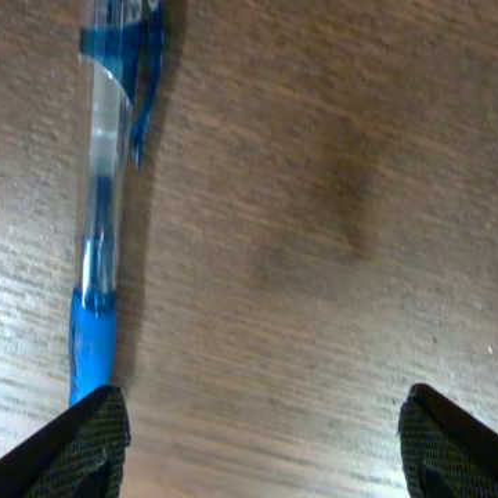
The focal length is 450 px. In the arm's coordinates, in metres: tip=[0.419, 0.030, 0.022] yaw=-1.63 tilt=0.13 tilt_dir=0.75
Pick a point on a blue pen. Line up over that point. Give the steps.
Blue pen: at (122, 28)
Going straight down, the gripper lands at: (280, 330)
Offset right in the picture ≈ -0.033 m
Offset up in the picture ≈ 0.075 m
Picture right, in the arm's axes = (cos(yaw), sin(yaw)) = (cos(-1.63), sin(-1.63)) = (-0.059, -0.998)
Picture up, in the arm's axes = (-sin(yaw), cos(yaw)) = (0.998, -0.059)
Move = offset right * picture right + offset up * picture up = -0.033 * (-0.059, -0.998) + 0.075 * (0.998, -0.059) = (0.077, 0.029) m
New position = tip + move = (0.419, 0.030) + (0.077, 0.029) = (0.496, 0.059) m
Length of the move = sqrt(0.077^2 + 0.029^2) = 0.082 m
Lined up before moving (within 0.02 m)? 0.082 >= 0.02, so no
